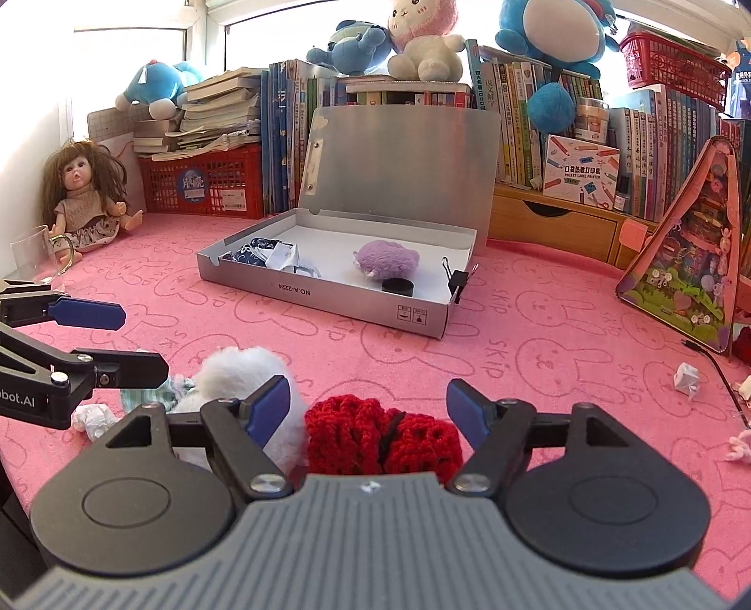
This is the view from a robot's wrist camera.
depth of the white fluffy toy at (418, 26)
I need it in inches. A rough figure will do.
19 in
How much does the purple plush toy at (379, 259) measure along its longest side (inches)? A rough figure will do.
3 in
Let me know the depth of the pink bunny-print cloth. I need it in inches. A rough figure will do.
13 in
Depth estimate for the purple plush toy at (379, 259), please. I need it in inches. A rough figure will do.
15 in
